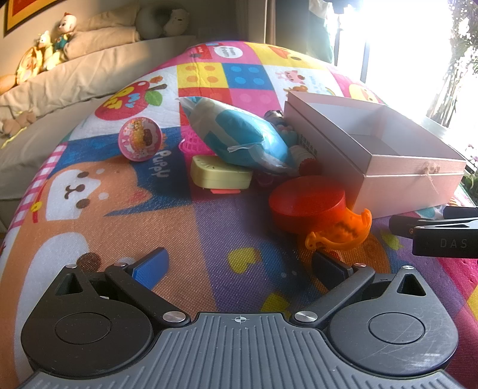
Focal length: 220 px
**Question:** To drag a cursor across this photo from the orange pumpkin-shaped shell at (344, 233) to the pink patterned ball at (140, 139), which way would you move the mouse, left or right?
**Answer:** left

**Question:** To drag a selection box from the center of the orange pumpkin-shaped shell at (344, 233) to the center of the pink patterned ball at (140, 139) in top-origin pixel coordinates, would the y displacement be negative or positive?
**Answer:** negative

